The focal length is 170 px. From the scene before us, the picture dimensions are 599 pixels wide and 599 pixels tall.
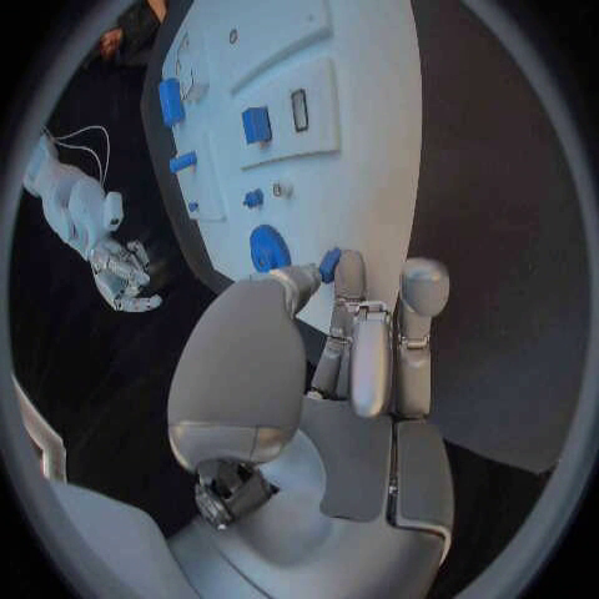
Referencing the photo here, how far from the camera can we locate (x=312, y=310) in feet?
0.711

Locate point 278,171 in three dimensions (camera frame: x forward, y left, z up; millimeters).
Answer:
(139, 21, 94)

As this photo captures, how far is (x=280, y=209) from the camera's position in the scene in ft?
0.535

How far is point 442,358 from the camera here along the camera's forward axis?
13.2 cm

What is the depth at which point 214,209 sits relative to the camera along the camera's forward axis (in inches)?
8.95

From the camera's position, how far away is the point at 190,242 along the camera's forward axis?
1.455 feet

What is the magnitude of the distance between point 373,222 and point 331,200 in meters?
0.036

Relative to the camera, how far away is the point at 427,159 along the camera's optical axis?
0.233 ft

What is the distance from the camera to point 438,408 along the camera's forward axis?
0.163m

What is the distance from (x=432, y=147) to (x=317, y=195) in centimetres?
9.0

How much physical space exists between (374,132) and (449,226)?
68 mm

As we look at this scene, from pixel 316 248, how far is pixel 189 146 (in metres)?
0.255

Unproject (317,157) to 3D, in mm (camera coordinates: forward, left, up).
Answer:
(110, -12, 85)

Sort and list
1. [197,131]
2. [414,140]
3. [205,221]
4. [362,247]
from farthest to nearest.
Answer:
[205,221]
[197,131]
[362,247]
[414,140]

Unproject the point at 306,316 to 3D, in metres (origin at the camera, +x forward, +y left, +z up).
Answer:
(0.233, -0.007, -0.019)

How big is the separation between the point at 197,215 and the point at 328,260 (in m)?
0.269

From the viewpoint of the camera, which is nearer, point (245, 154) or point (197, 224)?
point (245, 154)

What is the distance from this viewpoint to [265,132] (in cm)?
11.0

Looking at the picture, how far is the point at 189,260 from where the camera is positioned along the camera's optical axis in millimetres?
568

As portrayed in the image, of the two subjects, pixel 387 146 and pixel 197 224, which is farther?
pixel 197 224

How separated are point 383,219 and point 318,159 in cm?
5.9

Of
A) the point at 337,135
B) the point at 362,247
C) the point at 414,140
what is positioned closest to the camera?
the point at 414,140

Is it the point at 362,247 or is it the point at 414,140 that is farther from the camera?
the point at 362,247
